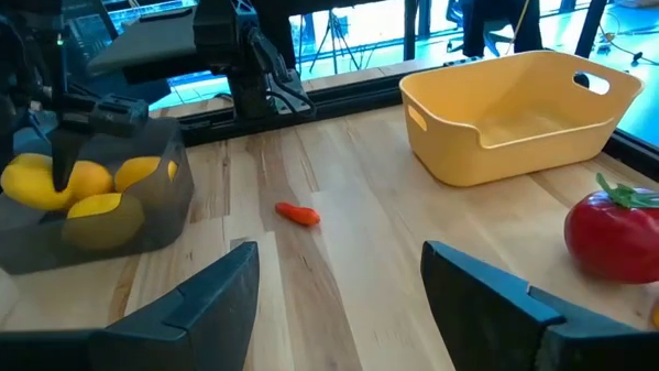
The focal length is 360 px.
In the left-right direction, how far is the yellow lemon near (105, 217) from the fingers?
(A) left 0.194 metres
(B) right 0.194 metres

(A) left 0.194 metres

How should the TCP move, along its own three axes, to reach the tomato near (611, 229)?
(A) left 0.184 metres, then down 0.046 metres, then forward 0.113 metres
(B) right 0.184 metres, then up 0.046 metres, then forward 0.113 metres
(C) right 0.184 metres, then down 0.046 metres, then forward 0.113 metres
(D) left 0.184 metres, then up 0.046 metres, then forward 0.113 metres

(C) right 0.184 metres, then down 0.046 metres, then forward 0.113 metres

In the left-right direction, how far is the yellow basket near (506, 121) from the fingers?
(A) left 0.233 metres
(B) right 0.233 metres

(B) right 0.233 metres

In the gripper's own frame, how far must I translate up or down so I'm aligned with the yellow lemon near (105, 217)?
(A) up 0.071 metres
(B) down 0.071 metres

(B) down 0.071 metres

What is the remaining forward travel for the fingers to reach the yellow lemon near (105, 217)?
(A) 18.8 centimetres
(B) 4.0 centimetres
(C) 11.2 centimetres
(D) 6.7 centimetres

(A) 18.8 centimetres

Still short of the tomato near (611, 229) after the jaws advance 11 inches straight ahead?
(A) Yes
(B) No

(B) No

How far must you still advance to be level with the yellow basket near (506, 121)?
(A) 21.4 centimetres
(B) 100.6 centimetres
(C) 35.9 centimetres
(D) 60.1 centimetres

(C) 35.9 centimetres

